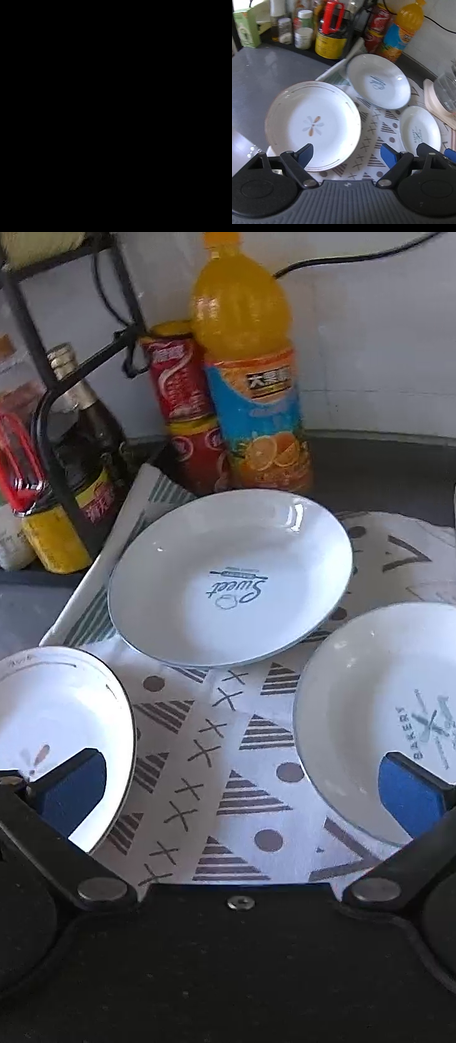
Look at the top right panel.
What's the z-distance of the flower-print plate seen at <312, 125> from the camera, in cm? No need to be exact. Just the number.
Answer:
28
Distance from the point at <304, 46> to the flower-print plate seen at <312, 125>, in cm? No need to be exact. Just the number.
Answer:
26
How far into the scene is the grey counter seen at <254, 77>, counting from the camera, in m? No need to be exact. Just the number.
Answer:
0.31
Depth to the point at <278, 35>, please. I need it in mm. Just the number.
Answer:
343
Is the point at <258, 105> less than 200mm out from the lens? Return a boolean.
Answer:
false
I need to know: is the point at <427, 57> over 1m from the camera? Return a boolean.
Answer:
false
